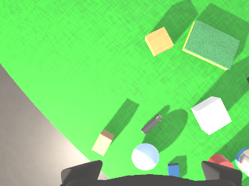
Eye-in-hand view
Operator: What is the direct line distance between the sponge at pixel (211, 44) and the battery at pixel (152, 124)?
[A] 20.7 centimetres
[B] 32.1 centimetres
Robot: A
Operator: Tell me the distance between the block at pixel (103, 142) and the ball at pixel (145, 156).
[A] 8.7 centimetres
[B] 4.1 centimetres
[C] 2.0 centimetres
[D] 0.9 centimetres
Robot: A
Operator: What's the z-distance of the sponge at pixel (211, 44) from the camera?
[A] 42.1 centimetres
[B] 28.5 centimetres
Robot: A
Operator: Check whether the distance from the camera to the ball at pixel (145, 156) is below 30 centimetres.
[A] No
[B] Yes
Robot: A
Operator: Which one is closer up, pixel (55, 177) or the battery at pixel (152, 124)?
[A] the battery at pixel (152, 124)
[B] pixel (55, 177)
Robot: A
